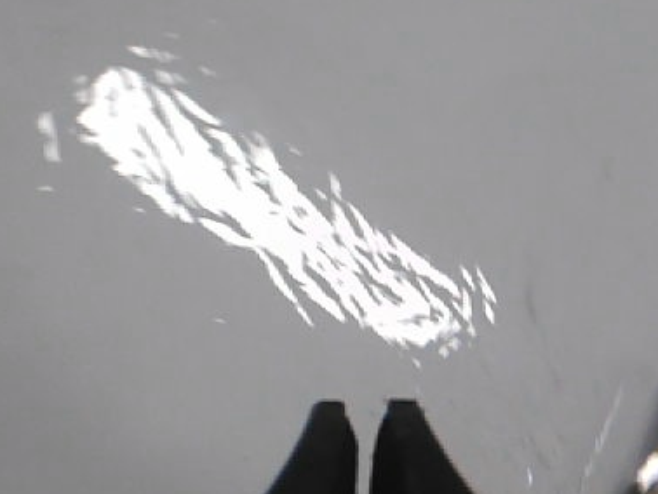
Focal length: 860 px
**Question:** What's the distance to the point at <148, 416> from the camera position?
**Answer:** It's 23.0 centimeters away.

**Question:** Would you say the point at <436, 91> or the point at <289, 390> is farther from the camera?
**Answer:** The point at <436, 91>.

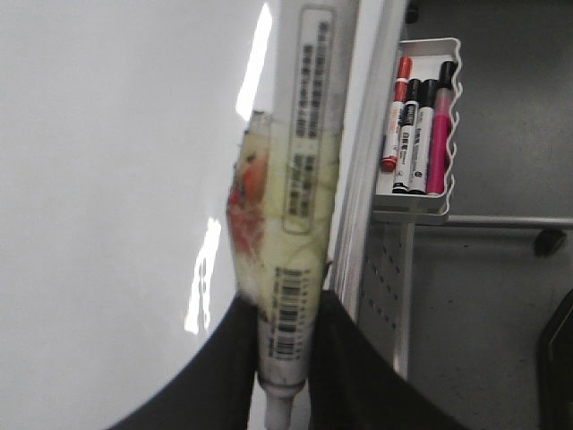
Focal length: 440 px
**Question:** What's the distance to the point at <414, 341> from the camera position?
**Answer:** It's 103.5 centimeters away.

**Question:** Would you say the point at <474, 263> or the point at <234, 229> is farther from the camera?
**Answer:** The point at <474, 263>.

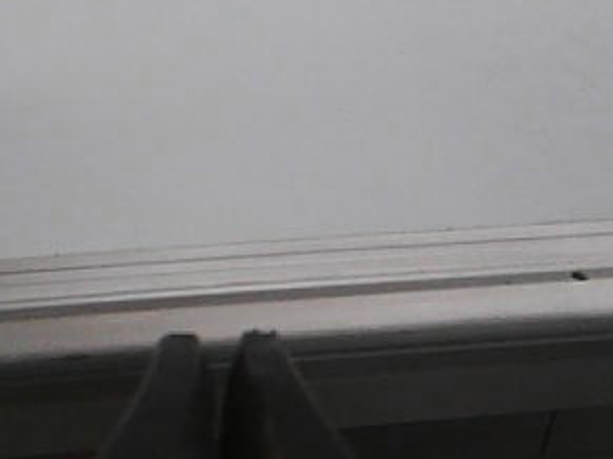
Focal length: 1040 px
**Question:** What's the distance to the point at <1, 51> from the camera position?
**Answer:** It's 18.9 centimeters away.

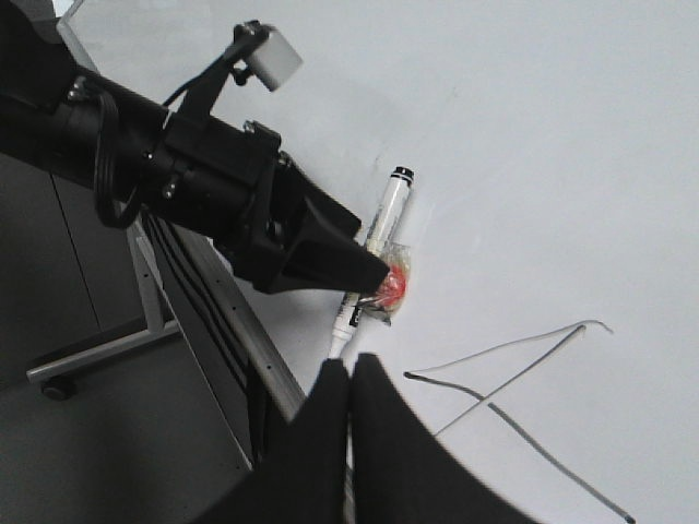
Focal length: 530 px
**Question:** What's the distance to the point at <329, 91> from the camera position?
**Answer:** It's 44.1 centimeters away.

